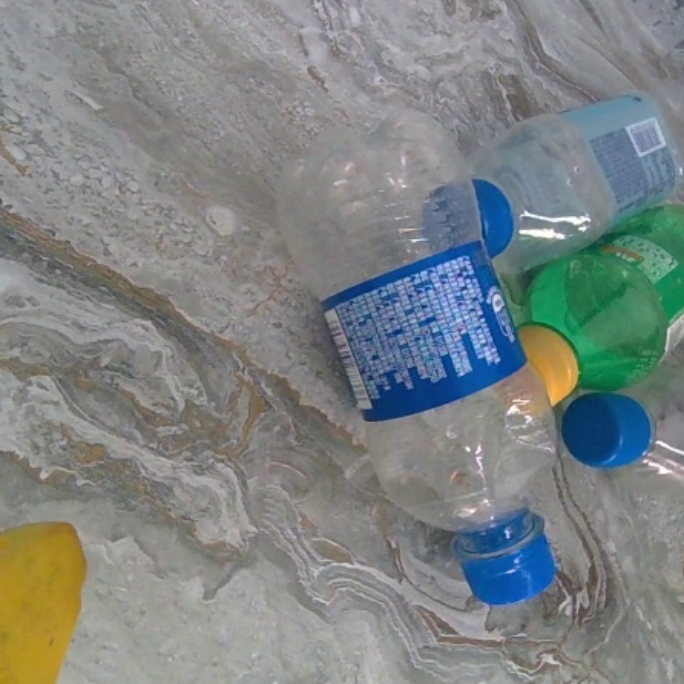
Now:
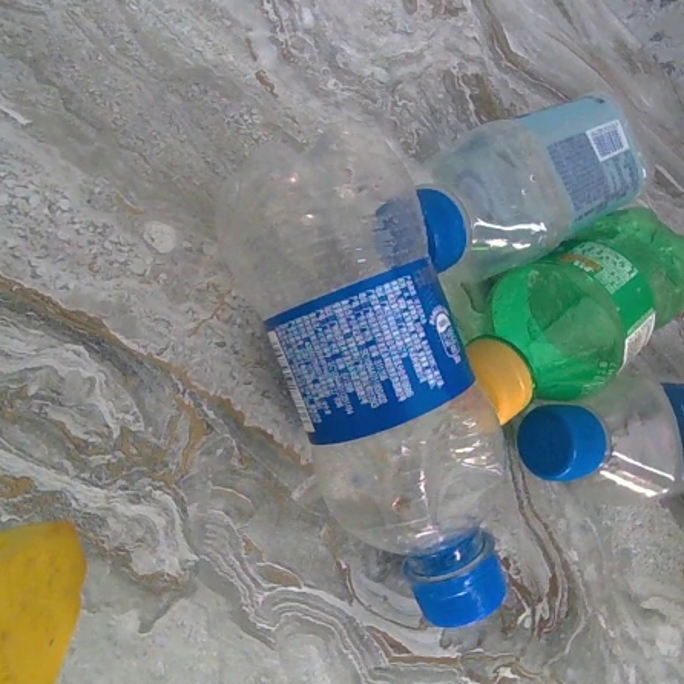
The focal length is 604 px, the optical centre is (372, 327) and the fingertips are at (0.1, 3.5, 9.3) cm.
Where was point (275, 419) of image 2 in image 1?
[329, 399]
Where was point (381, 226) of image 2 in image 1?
[441, 207]
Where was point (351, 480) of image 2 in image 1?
[408, 455]
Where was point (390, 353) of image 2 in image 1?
[449, 329]
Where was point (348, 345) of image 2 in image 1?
[410, 321]
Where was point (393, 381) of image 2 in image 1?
[452, 356]
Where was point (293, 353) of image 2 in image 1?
[353, 330]
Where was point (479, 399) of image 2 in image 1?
[532, 378]
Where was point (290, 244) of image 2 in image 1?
[352, 224]
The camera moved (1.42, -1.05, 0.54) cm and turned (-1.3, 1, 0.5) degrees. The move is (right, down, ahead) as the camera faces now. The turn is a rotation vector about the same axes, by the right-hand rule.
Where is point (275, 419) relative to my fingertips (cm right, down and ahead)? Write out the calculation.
Same point in image 1: (329, 399)
Lens distortion: small
With the camera's turn undone = (329, 399) rotated by (1.3, -1, -0.5) degrees = (319, 386)
Parallax in x = 319 - 275 = 44 px
Pixels from centre = 319 - 372 = -53 px
Depth = (focal length * move right - pixels from centre * move ahead) / parallax = (604 * 1.42 - (-53) * 0.54) / 44 = (857.68 - (-28.62)) / 44 = 886.3 / 44 = 20.1 cm
Right of the camera = (x - centre x) * depth / focal length = (275 - 372) * 20.1 / 604 = -3.2 cm
Down from the camera = (y - centre y) * depth / focal length = (419 - 327) * 20.1 / 604 = 3.1 cm
Offset = (right, down, depth) - fingertips = (-3.2, 3.1, 20.1) - (0.1, 3.5, 9.3) = (-3.3, -0.4, 10.8) cm
Between the fingers? no
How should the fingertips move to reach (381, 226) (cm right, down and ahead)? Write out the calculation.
Same point in image 1: (441, 207)
Lens distortion: small
With the camera's turn undone = (441, 207) rotated by (1.3, -1, -0.5) degrees = (430, 192)
Parallax in x = 430 - 381 = 49 px
Pixels from centre = 430 - 372 = 58 px
Depth = (focal length * move right - pixels from centre * move ahead) / parallax = (604 * 1.42 - 58 * 0.54) / 49 = (857.68 - 31.32) / 49 = 826.36 / 49 = 16.9 cm
Right of the camera = (x - centre x) * depth / focal length = (381 - 372) * 16.9 / 604 = 0.3 cm
Down from the camera = (y - centre y) * depth / focal length = (226 - 327) * 16.9 / 604 = -2.8 cm
Offset = (right, down, depth) - fingertips = (0.3, -2.8, 16.9) - (0.1, 3.5, 9.3) = (0.2, -6.3, 7.6) cm
Between the fingers? no
